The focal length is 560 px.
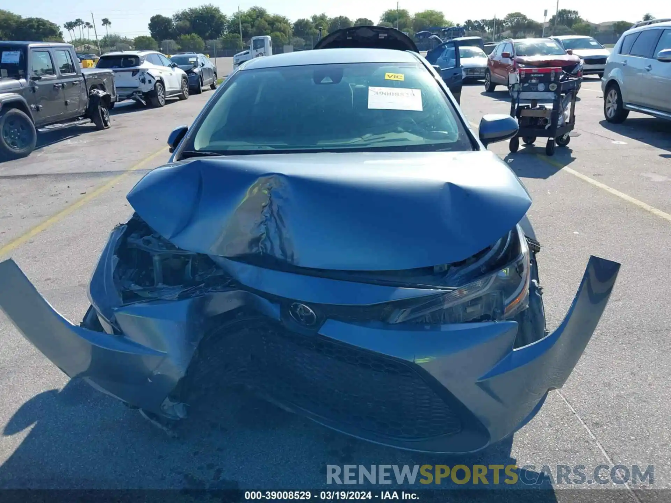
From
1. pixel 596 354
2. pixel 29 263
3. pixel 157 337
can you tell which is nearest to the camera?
pixel 157 337

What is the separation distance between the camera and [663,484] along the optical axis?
93.8 inches

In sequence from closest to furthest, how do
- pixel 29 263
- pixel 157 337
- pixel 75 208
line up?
1. pixel 157 337
2. pixel 29 263
3. pixel 75 208

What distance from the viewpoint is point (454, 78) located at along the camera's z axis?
1276cm

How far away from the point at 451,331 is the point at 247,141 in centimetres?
193

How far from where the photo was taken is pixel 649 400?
2.93 m

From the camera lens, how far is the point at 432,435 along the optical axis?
7.24 feet

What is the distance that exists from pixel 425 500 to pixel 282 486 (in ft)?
2.03

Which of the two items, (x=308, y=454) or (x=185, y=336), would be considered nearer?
(x=185, y=336)

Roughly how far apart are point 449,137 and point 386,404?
68.5 inches

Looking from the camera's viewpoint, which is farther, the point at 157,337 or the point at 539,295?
the point at 539,295

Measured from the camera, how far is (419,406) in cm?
217

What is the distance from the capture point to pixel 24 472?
2547 mm

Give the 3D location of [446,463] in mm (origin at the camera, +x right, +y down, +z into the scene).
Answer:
(504, 964, 2561)

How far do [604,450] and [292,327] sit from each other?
5.25 ft

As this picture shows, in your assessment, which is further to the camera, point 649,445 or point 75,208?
point 75,208

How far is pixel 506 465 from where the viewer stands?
2.54 m

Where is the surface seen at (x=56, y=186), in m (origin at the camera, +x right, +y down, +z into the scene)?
(-4.06, -0.95, 8.21)

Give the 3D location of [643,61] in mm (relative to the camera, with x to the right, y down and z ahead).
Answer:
(5581, -3447, 10219)

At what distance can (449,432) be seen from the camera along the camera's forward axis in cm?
219

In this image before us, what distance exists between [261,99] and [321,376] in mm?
2142

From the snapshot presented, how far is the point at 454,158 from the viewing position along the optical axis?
2.88m

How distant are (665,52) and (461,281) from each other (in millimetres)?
9313
